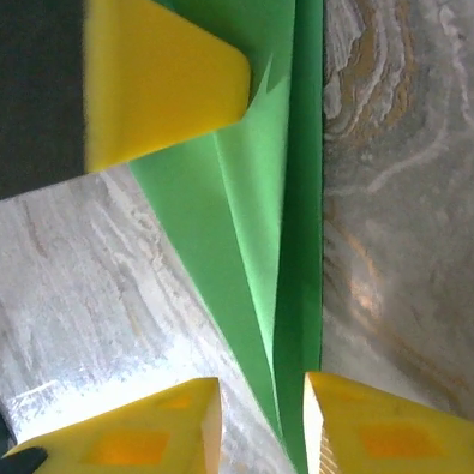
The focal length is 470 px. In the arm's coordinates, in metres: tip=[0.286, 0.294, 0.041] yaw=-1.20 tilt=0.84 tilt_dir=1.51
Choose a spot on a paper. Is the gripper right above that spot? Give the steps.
Paper: at (234, 195)
Where the gripper would land: (339, 358)
Gap right in the picture ≈ -0.026 m
Gap up in the picture ≈ 0.038 m
Picture right, in the arm's axes = (cos(yaw), sin(yaw)) = (cos(-1.20), sin(-1.20)) = (0.362, -0.932)
Picture up, in the arm's axes = (-sin(yaw), cos(yaw)) = (0.932, 0.362)
Move = gap right × picture right + gap up × picture up = -0.026 × (0.362, -0.932) + 0.038 × (0.932, 0.362) = (0.026, 0.038) m
New position = tip + move = (0.286, 0.294) + (0.026, 0.038) = (0.312, 0.332) m
Distance to move = √(0.026² + 0.038²) = 0.046 m
Lined up (within 0.02 m)? 0.046 ≥ 0.02, so no
